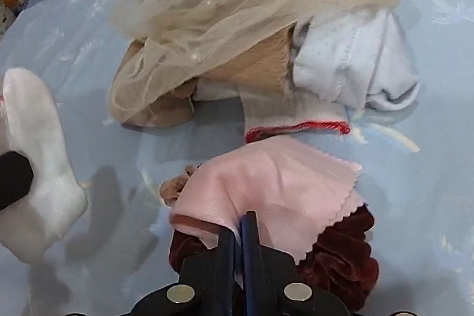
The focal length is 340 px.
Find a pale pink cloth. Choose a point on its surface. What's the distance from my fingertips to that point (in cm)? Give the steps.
Where the fingertips would meet: at (241, 238), depth ≈ 12.9 cm
Pale pink cloth: at (299, 190), depth ≈ 12.8 cm
Forward = object depth - fingertip depth = 12.8 - 12.9 = -0.1 cm
Right of the fingertips ≈ 2.2 cm
Down from the fingertips ≈ -1.9 cm
Straight-line distance = sqrt(forward^2 + right^2 + down^2) = sqrt((-0.1)^2 + 2.2^2 + (-1.9)^2) = 2.9 cm
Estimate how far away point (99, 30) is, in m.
0.32
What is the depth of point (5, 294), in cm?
18.9
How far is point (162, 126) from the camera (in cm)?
21.2
